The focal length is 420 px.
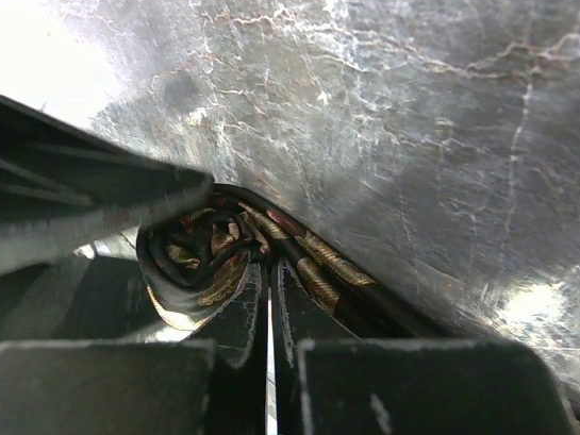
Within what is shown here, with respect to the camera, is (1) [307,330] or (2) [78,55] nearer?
(1) [307,330]

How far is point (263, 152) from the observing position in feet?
0.397

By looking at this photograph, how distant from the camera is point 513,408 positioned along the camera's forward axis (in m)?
0.032

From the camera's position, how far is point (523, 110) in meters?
0.061

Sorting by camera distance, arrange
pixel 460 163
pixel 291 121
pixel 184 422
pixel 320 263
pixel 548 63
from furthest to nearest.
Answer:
pixel 320 263 → pixel 291 121 → pixel 460 163 → pixel 548 63 → pixel 184 422

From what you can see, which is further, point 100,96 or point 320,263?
point 100,96

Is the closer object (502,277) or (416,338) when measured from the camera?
(502,277)

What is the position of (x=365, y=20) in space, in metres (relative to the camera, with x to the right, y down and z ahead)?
(0.013, -0.034, 0.070)

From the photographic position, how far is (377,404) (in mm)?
32

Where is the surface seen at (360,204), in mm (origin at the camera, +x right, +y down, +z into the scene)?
(17, -3, 104)

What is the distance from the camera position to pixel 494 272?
0.086 meters

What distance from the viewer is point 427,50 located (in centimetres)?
6.6

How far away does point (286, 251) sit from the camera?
13.5 centimetres

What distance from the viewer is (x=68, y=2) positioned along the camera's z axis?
0.153m

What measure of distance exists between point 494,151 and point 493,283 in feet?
0.108

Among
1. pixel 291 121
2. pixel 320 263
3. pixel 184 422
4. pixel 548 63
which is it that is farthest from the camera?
pixel 320 263

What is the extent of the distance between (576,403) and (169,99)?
0.468 feet

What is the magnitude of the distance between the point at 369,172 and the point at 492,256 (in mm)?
30

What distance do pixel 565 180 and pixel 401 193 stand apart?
0.032 m

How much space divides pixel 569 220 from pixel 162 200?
10.2 centimetres

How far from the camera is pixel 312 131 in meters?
0.099

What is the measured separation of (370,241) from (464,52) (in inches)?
2.30

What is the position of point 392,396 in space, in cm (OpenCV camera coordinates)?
(0.8, 1.4, 3.2)
